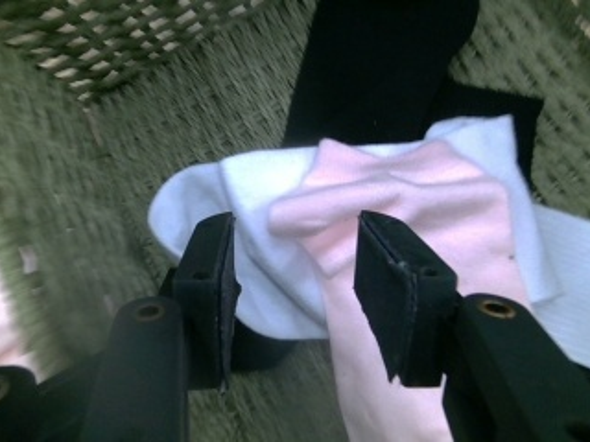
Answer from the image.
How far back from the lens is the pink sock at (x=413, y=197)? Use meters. 0.153 m.
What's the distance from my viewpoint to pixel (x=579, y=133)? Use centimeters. 21.1 cm.
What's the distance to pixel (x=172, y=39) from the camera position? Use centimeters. 20.5 cm.
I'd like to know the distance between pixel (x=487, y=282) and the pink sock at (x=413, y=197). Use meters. 0.050 m.
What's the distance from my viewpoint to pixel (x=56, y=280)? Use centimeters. 10.7 cm.
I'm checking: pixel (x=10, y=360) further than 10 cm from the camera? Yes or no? Yes.
